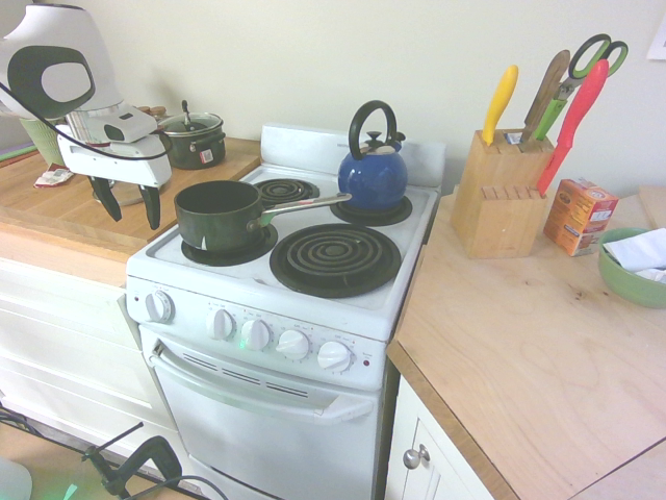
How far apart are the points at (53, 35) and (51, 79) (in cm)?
6.4
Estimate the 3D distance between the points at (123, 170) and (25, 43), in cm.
21.0
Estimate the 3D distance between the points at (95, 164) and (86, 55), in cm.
17.8
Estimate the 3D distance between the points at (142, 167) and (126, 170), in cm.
3.7
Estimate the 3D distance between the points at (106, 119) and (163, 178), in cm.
11.3
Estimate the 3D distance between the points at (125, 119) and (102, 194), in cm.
17.6
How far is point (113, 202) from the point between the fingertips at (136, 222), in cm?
5.3
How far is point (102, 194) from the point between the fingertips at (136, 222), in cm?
7.3
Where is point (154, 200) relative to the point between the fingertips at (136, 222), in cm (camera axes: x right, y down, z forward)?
5.3, -3.5, -4.6
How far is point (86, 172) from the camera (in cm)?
68.4
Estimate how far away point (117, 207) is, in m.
0.742
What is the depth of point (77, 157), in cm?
67.2
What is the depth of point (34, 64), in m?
0.476
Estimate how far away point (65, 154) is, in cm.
67.8
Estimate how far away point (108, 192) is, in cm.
71.9
